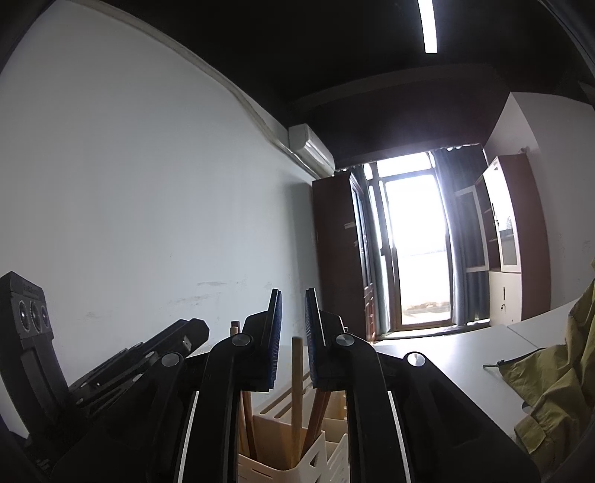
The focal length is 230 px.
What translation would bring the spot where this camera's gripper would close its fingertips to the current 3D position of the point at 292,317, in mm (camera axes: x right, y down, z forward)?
(-43, 509, 1546)

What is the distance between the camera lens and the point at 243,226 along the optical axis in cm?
131.9

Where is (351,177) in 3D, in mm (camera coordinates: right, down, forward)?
(533, -675, 2173)

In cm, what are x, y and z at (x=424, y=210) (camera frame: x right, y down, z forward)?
(170.8, -45.9, 274.1)

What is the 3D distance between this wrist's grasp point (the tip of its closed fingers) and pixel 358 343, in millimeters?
55

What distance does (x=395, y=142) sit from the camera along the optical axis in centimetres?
253.8

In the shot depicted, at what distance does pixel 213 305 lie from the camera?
40.21 inches

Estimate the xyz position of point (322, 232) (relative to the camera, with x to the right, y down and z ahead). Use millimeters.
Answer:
(250, -119, 2252)

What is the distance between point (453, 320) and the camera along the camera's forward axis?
235.4cm

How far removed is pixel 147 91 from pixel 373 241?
2835 millimetres

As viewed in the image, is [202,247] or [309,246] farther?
[309,246]

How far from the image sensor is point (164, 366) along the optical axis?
2.47 inches

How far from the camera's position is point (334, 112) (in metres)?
2.31

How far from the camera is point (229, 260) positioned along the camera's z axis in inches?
46.33

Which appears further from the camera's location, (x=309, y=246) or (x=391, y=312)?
(x=391, y=312)

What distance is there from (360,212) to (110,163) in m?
2.25

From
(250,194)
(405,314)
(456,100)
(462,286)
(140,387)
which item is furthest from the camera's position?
(405,314)

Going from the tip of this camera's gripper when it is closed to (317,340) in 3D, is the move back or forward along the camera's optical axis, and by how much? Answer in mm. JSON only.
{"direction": "back", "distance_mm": 44}

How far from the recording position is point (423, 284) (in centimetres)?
272.8

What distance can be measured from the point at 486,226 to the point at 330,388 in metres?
2.87

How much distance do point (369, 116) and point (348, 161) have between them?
73.1cm

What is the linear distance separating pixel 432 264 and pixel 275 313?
315.0cm

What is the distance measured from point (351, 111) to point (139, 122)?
227.0 centimetres

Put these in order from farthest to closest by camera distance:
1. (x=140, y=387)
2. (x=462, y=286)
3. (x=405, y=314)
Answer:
(x=405, y=314), (x=462, y=286), (x=140, y=387)

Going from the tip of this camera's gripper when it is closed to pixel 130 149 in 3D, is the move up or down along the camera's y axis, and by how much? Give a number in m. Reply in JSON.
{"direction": "up", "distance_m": 0.422}

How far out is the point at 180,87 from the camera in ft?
2.97

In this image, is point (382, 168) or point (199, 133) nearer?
point (199, 133)
